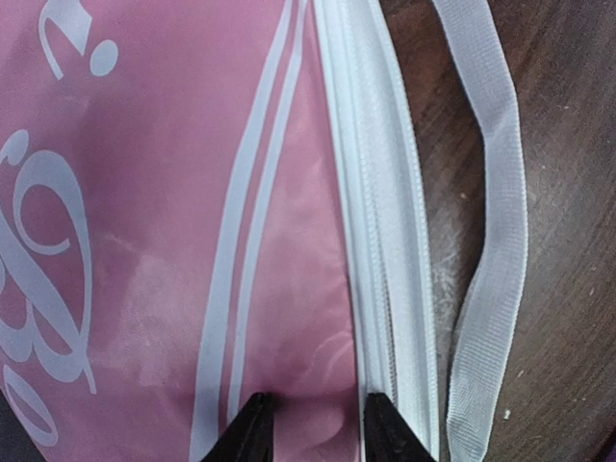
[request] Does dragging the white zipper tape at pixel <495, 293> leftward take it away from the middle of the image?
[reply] No
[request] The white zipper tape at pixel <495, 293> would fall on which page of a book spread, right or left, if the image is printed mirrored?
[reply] Left
